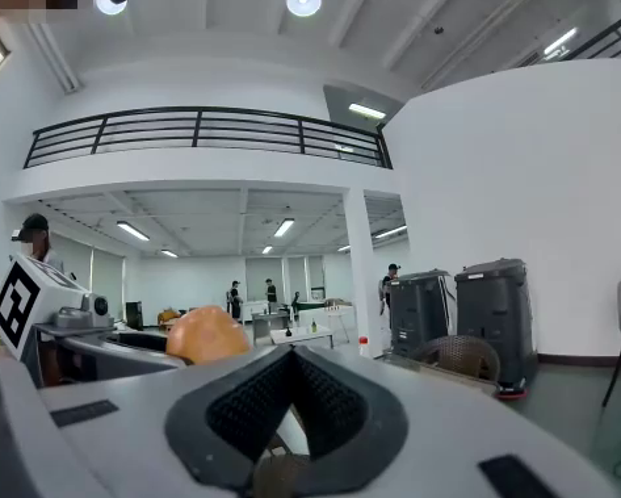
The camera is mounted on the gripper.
Using depth, how far is the spot at <437, 260> from the spot at <286, 259> in metres? Tell me briefly. -> Around 4.0 meters, point to point.
distance the spot at <247, 176> and the spot at <416, 166>
Report lengths in metres. Tell me briefly. -> Straight line: 2.3 meters.
depth from camera for the spot at <247, 176>
Report lengths in metres. Tell me briefly. -> Depth: 2.1 meters.
delta depth the spot at <286, 259> vs the spot at <155, 93> in metres? Tell me briefly. -> Roughly 3.7 meters farther from the camera.
what depth is the spot at <416, 166> at
Report lengths in metres. Tell me briefly. -> Maybe 2.6 meters.
Would the spot at <437, 260> be more than 2 meters from the camera in this shot? (yes/no) -> yes
How far away does the spot at <223, 293> sit from the point where this was shot in metres? Tell me briefly. -> Estimated at 5.3 meters.
What's the camera's distance to the spot at <384, 267> in metres? Tell me briefly. -> Around 6.5 meters.
